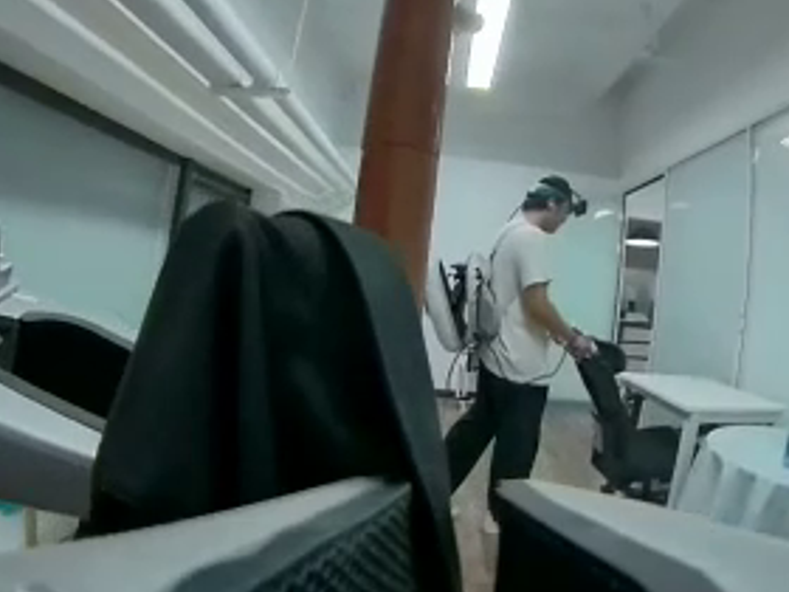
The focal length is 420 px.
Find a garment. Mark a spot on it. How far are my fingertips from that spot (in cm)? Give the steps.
Where the fingertips would meet: at (418, 480), depth ≈ 10.7 cm
Garment: at (505, 412), depth ≈ 189.9 cm
Ahead = object depth - fingertip depth = 189.9 - 10.7 = 179.2 cm
Right of the fingertips ≈ 28.8 cm
Down from the fingertips ≈ 56.1 cm
Distance = √(ahead² + right² + down²) = √(179.2² + 28.8² + 56.1²) = 190.0 cm
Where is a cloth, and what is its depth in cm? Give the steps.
Pixel: (525, 356)
Edge pixels: (521, 218), (521, 381)
Size in pixels = 381 - 218 = 163 px
Real size ≈ 74.1 cm
Distance = focal length · real size / size in pixels = 420 · 74.1 / 163 = 190.9 cm
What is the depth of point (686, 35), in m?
3.05
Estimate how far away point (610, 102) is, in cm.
437.6
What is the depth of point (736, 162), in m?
2.50
